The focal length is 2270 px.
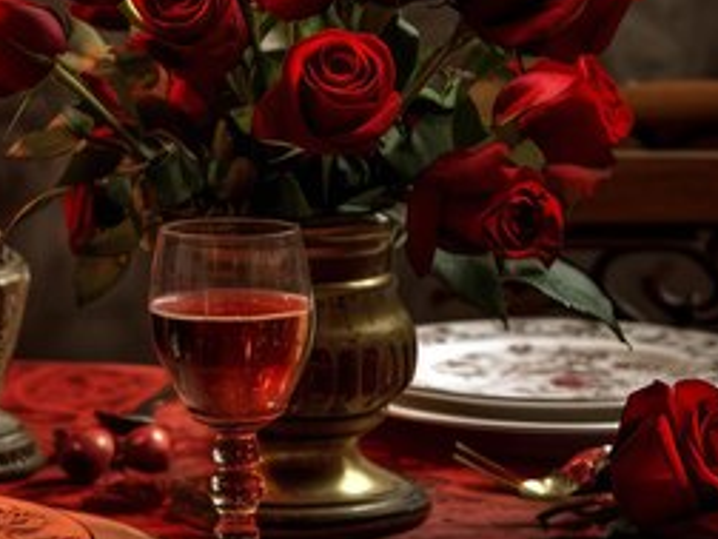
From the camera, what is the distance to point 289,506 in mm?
1358

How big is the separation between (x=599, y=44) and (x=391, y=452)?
355 mm

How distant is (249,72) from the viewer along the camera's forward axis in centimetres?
135

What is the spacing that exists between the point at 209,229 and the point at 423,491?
0.87 ft

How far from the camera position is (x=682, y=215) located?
2443 millimetres

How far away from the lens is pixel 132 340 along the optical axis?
11.5 feet

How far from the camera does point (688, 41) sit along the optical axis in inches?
133

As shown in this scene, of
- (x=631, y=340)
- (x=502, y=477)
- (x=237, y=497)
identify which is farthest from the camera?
(x=631, y=340)

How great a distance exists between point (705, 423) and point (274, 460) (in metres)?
0.26

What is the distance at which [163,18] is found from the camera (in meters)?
1.28

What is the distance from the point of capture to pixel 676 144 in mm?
2688

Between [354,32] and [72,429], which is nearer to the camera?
[354,32]

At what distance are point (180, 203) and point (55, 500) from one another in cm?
23

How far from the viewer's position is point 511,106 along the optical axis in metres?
1.37

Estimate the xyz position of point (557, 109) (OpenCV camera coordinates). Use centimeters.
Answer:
(12, -9, 136)

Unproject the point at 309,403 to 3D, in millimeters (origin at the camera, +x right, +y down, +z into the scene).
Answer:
(-30, 80, 1367)

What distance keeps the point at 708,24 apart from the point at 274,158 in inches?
82.7

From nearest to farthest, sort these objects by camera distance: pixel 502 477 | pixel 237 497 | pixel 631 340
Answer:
1. pixel 237 497
2. pixel 502 477
3. pixel 631 340

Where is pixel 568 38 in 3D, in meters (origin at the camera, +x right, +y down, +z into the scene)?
(0.13, -0.14, 1.38)

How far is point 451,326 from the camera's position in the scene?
6.00 feet

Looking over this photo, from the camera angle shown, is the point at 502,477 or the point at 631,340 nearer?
the point at 502,477

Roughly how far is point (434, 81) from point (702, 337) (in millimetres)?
479

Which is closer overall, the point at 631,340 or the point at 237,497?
the point at 237,497
